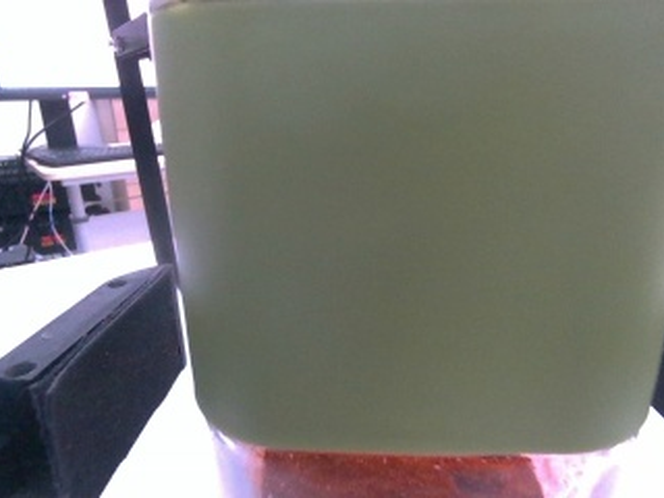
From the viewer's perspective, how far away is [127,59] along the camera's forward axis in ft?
0.92

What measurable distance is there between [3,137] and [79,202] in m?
1.61

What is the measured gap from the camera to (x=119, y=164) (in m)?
1.15

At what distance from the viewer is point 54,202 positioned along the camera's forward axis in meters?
2.31

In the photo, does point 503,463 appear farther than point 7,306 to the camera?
No

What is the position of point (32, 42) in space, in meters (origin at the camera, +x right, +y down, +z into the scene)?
(-0.785, -0.542, 1.212)

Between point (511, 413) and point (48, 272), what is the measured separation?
1.154 ft

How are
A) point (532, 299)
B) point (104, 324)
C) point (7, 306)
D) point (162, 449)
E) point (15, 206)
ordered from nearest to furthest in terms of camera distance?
point (532, 299), point (104, 324), point (162, 449), point (7, 306), point (15, 206)

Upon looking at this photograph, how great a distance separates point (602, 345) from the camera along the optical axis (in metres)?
0.04

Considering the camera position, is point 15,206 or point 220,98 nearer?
point 220,98

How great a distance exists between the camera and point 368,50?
33 millimetres

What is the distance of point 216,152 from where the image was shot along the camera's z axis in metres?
0.04

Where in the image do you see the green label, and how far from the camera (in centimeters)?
(432, 227), 3.6 centimeters

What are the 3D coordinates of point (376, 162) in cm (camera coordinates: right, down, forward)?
(0.4, -0.7, 3.5)

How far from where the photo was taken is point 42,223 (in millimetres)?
2315

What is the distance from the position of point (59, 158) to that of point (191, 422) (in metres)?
1.16

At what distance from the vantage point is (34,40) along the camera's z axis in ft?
3.98

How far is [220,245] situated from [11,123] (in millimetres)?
3099
